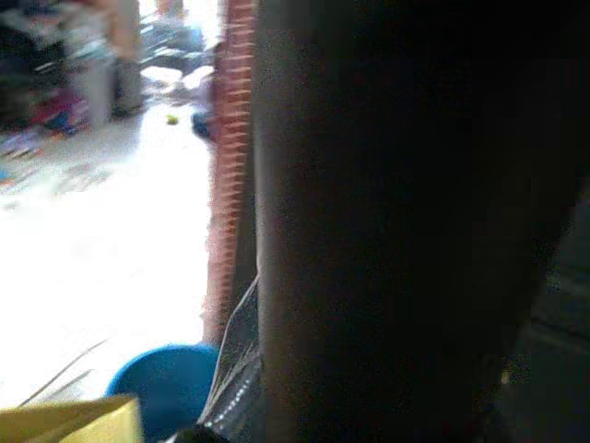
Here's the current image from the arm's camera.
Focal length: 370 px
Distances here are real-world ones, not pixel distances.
The Euclidean distance from the spot at pixel (511, 271) to the spot at pixel (301, 65) measures 6 cm.
From where the picture was taken, the spot at pixel (406, 31) is about 7 cm away.
The distance from the camera to the spot at pixel (433, 369) is 8 cm.
The spot at pixel (278, 111) appears at a camera distance of 8 cm.
The depth at the spot at pixel (511, 271) is 8 cm.
